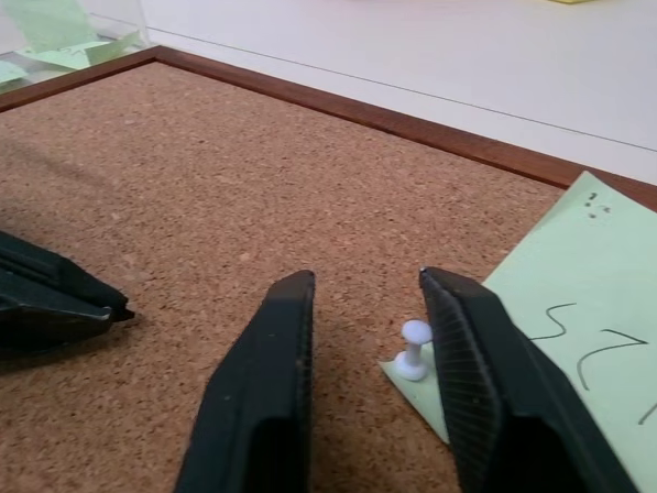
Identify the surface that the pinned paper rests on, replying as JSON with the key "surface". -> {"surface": "cork board"}
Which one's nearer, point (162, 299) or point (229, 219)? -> Point (162, 299).
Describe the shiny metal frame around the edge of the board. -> The board's frame isn't shiny metal; it looks like brown wood.
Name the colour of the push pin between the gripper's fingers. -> White
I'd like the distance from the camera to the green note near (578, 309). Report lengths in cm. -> 11 centimetres.
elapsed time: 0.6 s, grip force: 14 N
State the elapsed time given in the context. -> 0.6 s
